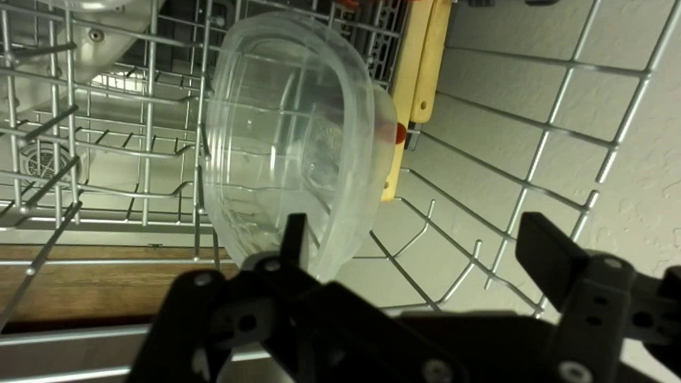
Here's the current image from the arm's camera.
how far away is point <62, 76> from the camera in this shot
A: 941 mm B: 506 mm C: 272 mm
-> C
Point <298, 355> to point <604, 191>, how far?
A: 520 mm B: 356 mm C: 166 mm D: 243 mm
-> B
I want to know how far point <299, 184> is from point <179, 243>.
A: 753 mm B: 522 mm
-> B
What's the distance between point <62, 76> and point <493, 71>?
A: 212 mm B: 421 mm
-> B
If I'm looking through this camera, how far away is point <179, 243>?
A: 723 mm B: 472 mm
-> A
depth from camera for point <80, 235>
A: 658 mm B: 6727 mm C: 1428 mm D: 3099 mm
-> A
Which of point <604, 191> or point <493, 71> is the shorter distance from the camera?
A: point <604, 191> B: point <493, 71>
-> A
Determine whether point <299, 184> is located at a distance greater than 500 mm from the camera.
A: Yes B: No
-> B
